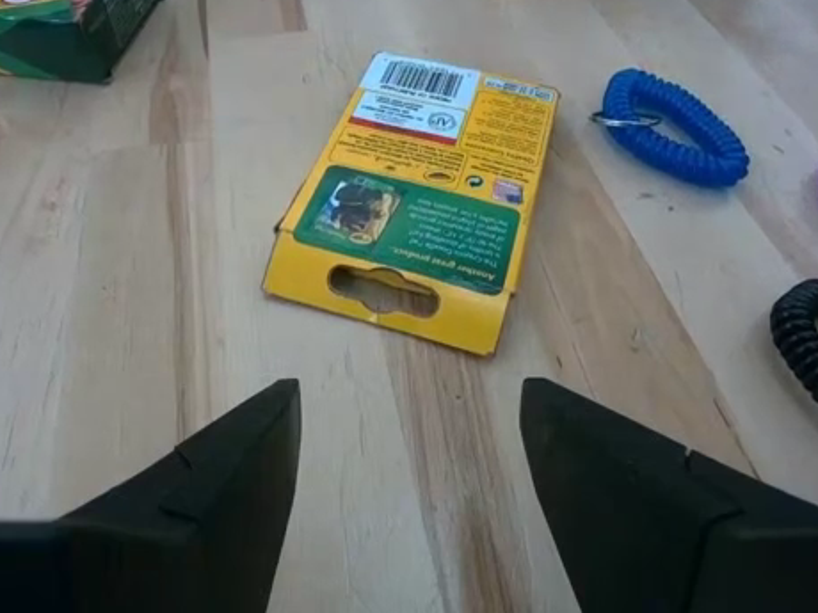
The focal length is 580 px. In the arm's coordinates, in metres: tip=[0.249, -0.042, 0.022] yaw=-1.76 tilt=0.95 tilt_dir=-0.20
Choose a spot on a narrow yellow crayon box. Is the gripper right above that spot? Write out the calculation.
Narrow yellow crayon box: pixel (406, 219)
Going straight down, the gripper lands at: (403, 462)
Error right in the picture: about 0.004 m
Error up in the picture: about 0.071 m
Picture right, in the arm's axes = (cos(yaw), sin(yaw)) = (cos(-1.76), sin(-1.76)) = (-0.188, -0.982)
Picture up, in the arm's axes = (-sin(yaw), cos(yaw)) = (0.982, -0.188)
Move = error right * picture right + error up * picture up = 0.004 * (-0.188, -0.982) + 0.071 * (0.982, -0.188) = (0.069, -0.017) m
Target = tip + move = (0.249, -0.042) + (0.069, -0.017) = (0.318, -0.059) m
Length of the move = sqrt(0.069^2 + (-0.017)^2) = 0.071 m
Lined up (within 0.02 m)? 0.071 >= 0.02, so no
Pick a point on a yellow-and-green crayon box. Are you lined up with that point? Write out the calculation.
Yellow-and-green crayon box: pixel (34, 25)
Going straight down, the gripper lands at: (403, 462)
Error right in the picture: about -0.129 m
Error up in the picture: about 0.152 m
Picture right, in the arm's axes = (cos(yaw), sin(yaw)) = (cos(-1.76), sin(-1.76)) = (-0.188, -0.982)
Picture up, in the arm's axes = (-sin(yaw), cos(yaw)) = (0.982, -0.188)
Move = error right * picture right + error up * picture up = -0.129 * (-0.188, -0.982) + 0.152 * (0.982, -0.188) = (0.174, 0.098) m
Target = tip + move = (0.249, -0.042) + (0.174, 0.098) = (0.423, 0.056) m
Length of the move = sqrt(0.174^2 + 0.098^2) = 0.200 m
Lined up (within 0.02 m)? 0.200 >= 0.02, so no
